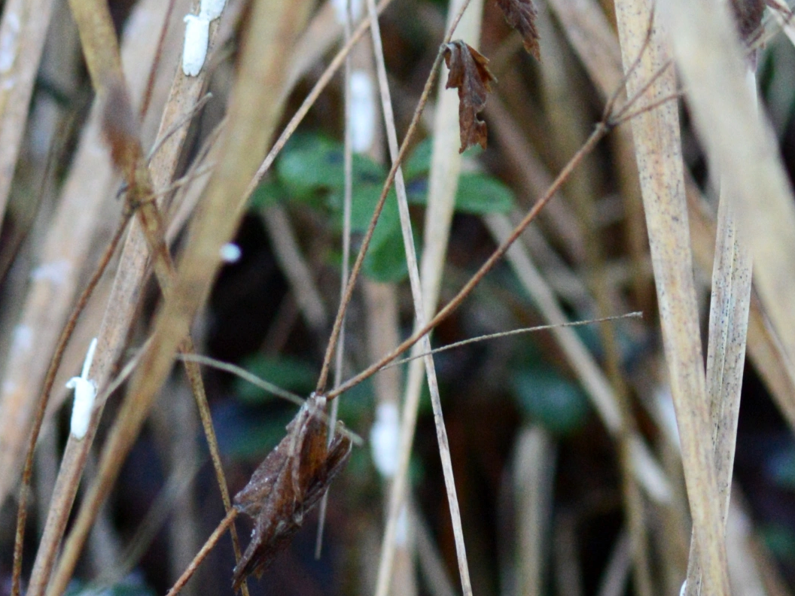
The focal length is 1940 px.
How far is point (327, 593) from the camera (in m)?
0.21
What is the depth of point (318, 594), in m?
0.21
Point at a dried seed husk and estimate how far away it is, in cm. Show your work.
Pixel: (290, 484)
Endpoints: (236, 584), (326, 402)
Span in the image = √((326 − 236)² + (584 − 402)²) = 203 px
Real span ≈ 1.5 cm
Distance from the camera = focal length × real span / span in the image = 1940 × 1.5 / 203 = 14.3 cm
